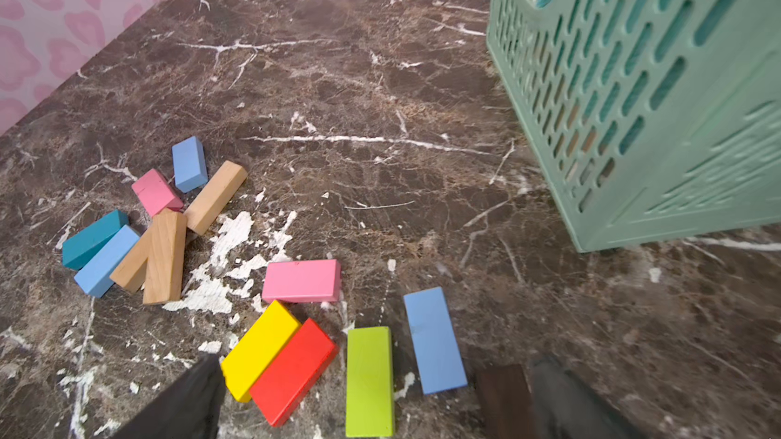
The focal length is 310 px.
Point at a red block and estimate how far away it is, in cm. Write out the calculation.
Position in the image: (289, 376)
Endpoints: (274, 359), (310, 387)
Size in the image = sqrt((310 - 274)**2 + (387 - 359)**2) = 46 px
Real size ~ 3.3 cm
Depth = focal length * real size / size in the image = 310 * 3.3 / 46 = 22.2 cm
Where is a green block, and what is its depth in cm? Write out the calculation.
Position in the image: (370, 363)
Endpoints: (346, 381), (392, 381)
Size in the image = 392 - 346 = 46 px
Real size ~ 3.1 cm
Depth = focal length * real size / size in the image = 310 * 3.1 / 46 = 20.9 cm
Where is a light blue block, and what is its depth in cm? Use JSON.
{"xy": [94, 278], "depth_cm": 29.2}
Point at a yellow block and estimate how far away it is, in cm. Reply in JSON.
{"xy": [273, 328], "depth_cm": 23.9}
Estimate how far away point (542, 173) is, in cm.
27.9
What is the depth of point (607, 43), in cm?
18.5
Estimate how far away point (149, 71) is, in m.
0.493
